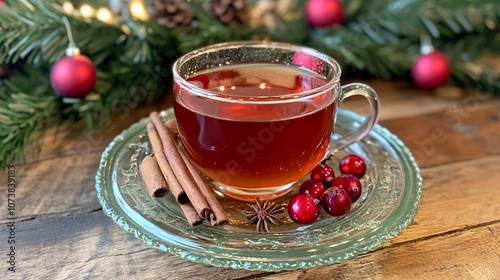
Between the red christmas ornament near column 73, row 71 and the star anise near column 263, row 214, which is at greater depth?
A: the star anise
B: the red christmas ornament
B

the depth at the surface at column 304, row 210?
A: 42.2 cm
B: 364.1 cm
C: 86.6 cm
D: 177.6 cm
A

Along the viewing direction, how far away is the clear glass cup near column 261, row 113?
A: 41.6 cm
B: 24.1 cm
A

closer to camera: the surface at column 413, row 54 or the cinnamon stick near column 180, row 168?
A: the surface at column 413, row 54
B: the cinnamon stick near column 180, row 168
B

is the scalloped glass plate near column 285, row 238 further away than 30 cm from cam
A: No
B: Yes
B

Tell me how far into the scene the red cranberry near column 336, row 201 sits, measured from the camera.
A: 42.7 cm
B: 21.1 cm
A

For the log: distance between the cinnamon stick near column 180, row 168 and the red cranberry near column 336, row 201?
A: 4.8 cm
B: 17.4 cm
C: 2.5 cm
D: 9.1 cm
D

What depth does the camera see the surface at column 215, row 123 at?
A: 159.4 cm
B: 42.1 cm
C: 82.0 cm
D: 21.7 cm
B

